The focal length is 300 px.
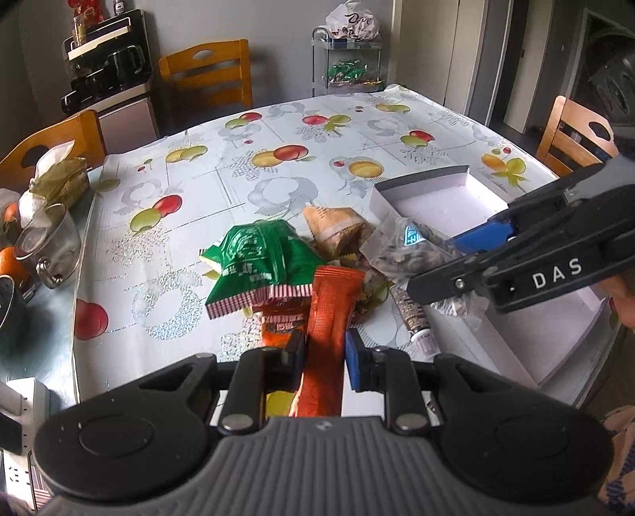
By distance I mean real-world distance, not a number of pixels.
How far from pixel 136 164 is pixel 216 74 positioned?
0.92m

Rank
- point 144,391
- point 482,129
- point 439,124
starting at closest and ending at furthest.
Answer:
point 144,391 < point 482,129 < point 439,124

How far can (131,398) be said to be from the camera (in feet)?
0.20

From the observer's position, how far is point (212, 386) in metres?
0.09

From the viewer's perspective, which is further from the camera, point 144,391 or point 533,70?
point 533,70

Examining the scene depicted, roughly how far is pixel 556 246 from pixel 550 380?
243mm

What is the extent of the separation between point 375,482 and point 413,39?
2431 mm

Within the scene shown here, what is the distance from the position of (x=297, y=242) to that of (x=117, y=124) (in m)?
1.09

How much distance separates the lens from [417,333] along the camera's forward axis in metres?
0.25

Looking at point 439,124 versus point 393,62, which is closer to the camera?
point 439,124

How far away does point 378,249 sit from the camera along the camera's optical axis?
17.5cm

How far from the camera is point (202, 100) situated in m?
1.16

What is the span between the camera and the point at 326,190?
41.8 centimetres

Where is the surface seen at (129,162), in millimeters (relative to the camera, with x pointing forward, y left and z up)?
(503, 410, 218)

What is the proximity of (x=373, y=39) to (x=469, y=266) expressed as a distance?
153.5cm

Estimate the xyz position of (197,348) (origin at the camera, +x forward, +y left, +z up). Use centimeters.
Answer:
(25.7, 11.9, -8.0)

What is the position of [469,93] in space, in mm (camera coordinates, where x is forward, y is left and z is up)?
(1957, -1236, 1452)

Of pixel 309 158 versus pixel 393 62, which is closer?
pixel 309 158

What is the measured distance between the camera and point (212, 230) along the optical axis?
0.36 m

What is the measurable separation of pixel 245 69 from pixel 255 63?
14.7 cm

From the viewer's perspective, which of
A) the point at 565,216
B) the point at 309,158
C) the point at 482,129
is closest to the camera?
the point at 565,216

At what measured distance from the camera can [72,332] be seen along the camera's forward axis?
22.2cm

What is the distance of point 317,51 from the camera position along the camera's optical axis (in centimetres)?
124.3
